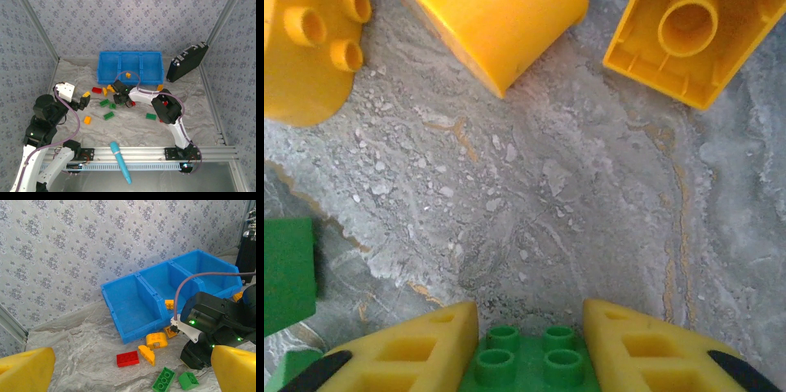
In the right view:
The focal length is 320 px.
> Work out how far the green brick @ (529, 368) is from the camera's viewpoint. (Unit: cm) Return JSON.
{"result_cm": 7.7}
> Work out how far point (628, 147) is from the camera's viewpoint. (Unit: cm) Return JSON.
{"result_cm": 9.7}
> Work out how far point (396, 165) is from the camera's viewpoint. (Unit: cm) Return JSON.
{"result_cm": 10.4}
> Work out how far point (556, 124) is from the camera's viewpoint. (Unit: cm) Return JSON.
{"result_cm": 9.9}
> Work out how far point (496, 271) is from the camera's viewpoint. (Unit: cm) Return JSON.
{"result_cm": 10.0}
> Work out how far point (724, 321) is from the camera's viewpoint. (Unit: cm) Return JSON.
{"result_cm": 9.2}
